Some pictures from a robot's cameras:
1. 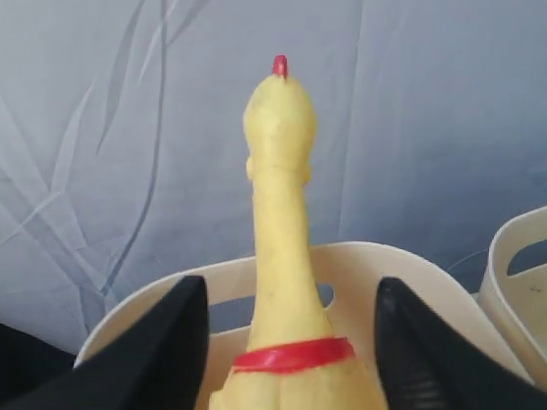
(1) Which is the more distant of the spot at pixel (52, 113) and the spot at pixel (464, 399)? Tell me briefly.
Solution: I'd go with the spot at pixel (52, 113).
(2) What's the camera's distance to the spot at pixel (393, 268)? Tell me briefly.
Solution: I'd say 248 millimetres.
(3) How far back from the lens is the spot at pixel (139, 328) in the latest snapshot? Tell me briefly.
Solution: Roughly 92 millimetres.
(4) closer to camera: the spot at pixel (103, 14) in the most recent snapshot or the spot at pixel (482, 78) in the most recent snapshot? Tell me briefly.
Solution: The closer one is the spot at pixel (103, 14) in the most recent snapshot.
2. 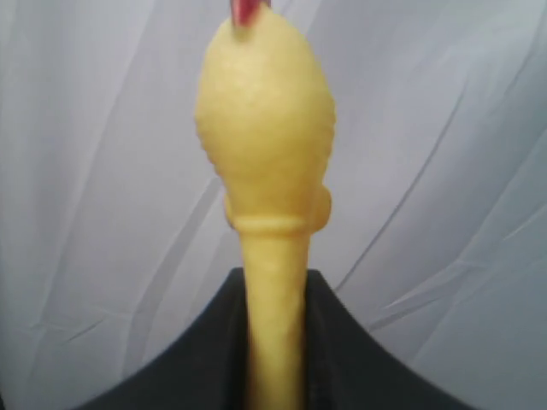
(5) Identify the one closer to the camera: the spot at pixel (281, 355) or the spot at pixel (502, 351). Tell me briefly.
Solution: The spot at pixel (281, 355) is in front.
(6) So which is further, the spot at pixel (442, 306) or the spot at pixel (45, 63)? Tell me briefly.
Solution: Looks like the spot at pixel (442, 306).
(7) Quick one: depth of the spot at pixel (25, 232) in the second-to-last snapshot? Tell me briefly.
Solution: About 428 millimetres.
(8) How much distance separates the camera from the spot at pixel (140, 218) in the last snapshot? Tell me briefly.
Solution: Looks like 427 millimetres.
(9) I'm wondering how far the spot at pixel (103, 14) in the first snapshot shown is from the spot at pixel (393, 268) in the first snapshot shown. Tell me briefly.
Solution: Around 238 millimetres, point to point.
